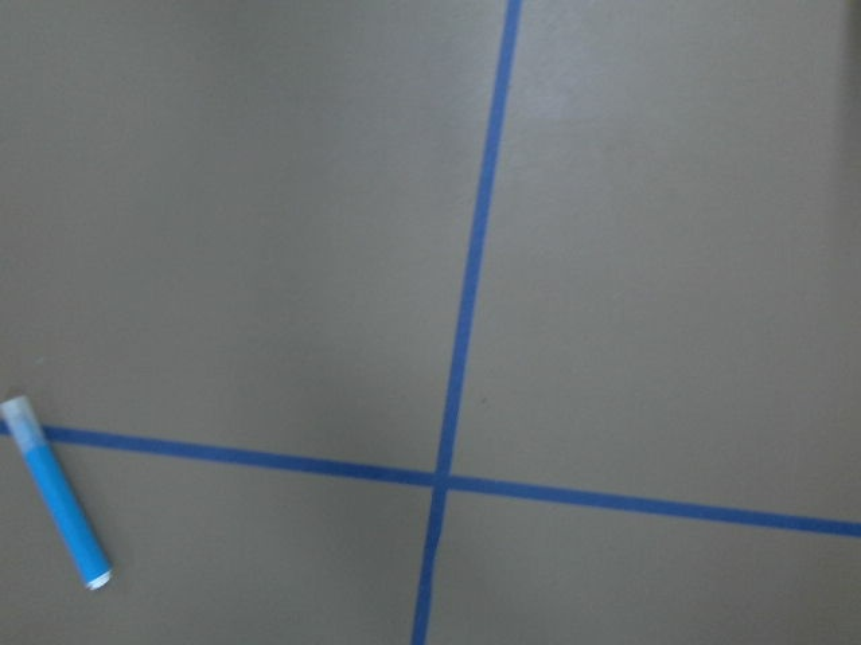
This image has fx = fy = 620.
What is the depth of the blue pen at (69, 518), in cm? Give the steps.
True size ≈ 13.4 cm
Endpoints: (11, 399), (102, 585)
Apparent size = √((102 − 11)² + (585 − 399)²) = 207 px
Distance = focal length × true size / apparent size = 620 × 13.4 / 207 = 40.1 cm
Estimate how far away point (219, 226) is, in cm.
41.1
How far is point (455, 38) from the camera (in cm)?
42.0
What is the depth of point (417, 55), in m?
0.419
